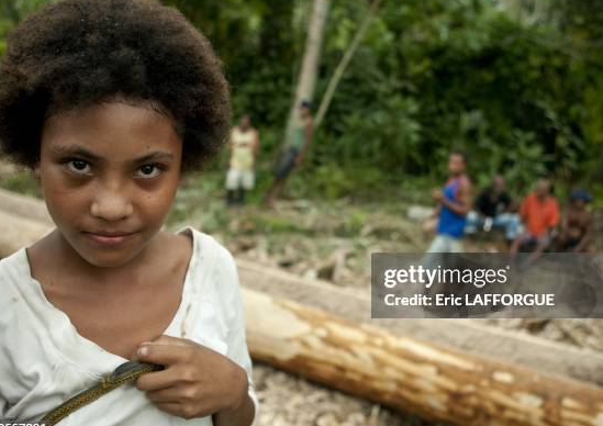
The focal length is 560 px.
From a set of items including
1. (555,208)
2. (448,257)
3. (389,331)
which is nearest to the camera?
(389,331)

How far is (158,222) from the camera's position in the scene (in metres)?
1.09

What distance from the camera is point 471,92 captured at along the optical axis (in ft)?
28.2

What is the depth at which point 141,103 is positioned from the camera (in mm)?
1009

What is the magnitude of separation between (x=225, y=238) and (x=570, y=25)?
17.3 feet

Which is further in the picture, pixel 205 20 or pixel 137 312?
pixel 205 20

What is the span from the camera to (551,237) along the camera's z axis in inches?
202

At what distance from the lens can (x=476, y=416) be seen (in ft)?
8.08

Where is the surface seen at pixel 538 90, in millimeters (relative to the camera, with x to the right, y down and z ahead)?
(3473, -1793, 8124)

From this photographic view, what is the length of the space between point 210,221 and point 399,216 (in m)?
2.27

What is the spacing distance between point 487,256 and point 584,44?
4.59 metres

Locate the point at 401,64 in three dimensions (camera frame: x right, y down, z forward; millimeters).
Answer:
(1586, -2362, 8836)

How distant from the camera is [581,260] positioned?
4650mm

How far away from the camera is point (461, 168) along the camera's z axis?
4296 millimetres

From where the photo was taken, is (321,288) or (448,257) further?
(448,257)

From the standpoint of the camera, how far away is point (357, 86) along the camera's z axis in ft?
29.0

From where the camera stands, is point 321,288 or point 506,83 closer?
point 321,288

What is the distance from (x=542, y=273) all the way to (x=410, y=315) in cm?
204

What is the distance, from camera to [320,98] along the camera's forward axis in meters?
8.95

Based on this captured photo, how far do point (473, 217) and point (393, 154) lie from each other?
260 cm

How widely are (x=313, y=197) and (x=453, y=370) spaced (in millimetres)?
5015

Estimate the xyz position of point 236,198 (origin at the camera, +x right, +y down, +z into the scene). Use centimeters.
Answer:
(-81, -19, 706)

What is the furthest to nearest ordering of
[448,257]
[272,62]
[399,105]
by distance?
1. [272,62]
2. [399,105]
3. [448,257]
